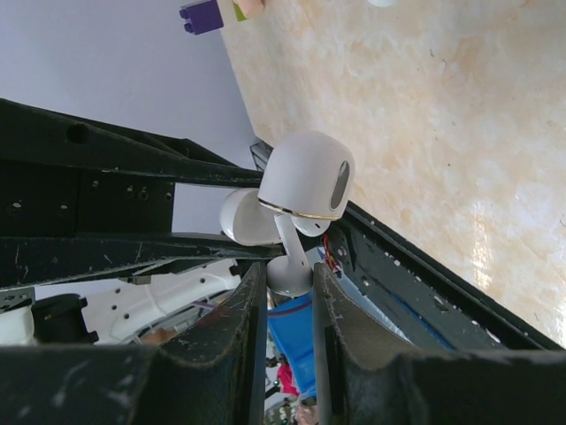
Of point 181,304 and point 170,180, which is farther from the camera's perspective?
point 181,304

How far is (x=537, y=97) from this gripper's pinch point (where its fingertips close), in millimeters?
147

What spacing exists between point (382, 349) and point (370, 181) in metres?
0.334

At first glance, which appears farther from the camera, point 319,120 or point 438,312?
point 319,120

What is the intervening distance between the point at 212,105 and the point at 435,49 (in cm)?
60.2

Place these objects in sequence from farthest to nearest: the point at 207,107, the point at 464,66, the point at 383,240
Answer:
the point at 207,107 > the point at 383,240 > the point at 464,66

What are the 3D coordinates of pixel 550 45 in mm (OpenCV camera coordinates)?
(120, -75, 164)

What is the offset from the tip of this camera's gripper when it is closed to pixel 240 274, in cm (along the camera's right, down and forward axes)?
(-5.9, 6.1, 36.5)

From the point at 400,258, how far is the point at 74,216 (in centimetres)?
31.8

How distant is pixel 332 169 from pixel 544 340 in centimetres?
22.6

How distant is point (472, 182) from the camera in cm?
24.8

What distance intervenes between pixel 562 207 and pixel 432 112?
0.102 m

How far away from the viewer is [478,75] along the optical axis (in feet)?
0.680

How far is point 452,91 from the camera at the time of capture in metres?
0.231

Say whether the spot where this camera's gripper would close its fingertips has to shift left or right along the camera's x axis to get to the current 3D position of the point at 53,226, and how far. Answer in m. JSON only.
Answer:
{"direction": "left", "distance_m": 0.101}

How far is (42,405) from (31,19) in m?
0.763

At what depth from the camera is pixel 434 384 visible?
0.031 meters

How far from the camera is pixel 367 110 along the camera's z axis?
33.2cm

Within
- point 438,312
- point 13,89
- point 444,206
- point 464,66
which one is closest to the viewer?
point 464,66

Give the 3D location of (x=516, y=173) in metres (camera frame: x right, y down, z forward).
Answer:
(0.134, -0.023, 0.212)

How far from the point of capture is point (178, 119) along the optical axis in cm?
75.9

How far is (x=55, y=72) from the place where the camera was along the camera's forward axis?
654 mm

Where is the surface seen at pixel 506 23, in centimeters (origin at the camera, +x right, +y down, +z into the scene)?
(10.9, -9.2, 17.9)

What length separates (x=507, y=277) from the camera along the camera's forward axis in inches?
10.06

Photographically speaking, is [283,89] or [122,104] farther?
[122,104]

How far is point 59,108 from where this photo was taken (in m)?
0.677

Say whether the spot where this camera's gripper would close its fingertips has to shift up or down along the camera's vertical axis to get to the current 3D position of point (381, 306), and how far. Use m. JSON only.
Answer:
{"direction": "down", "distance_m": 0.101}
